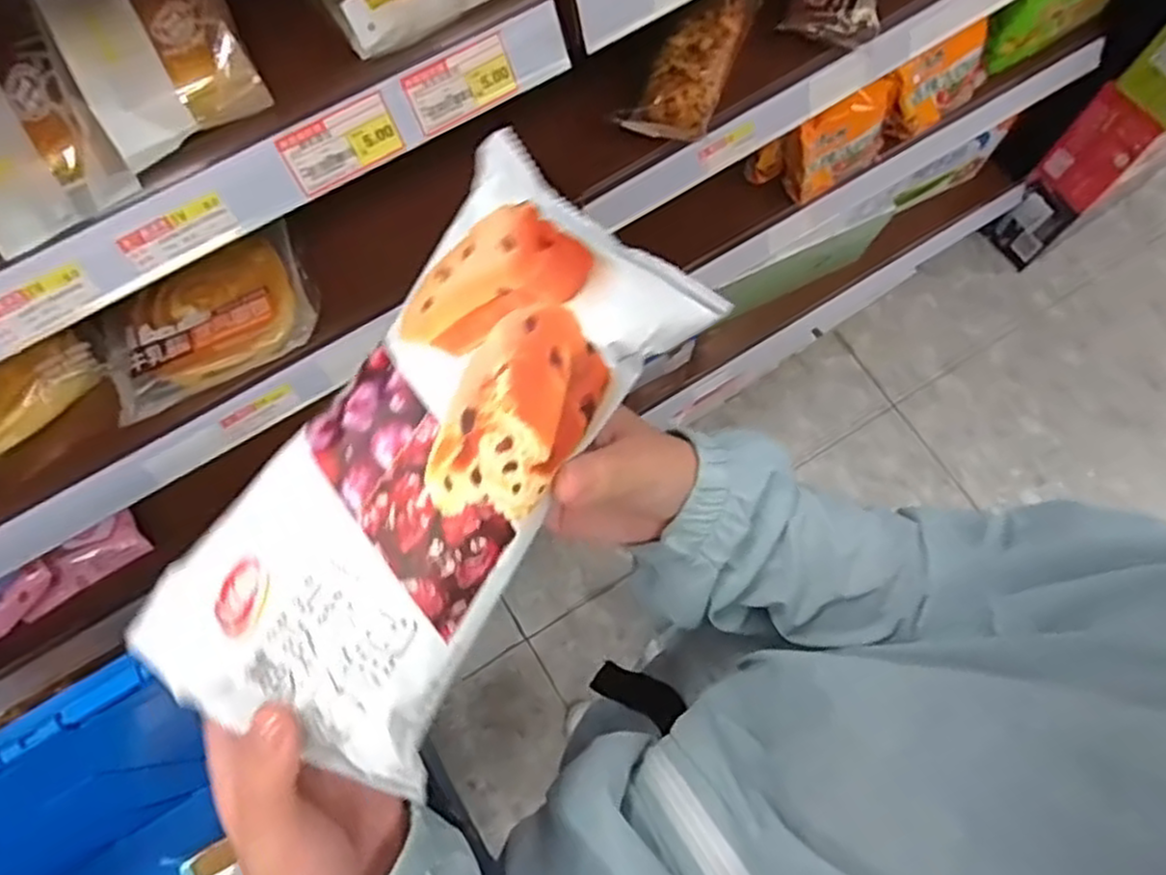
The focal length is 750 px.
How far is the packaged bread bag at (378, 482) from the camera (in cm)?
24.6
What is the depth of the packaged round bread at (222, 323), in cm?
62.8
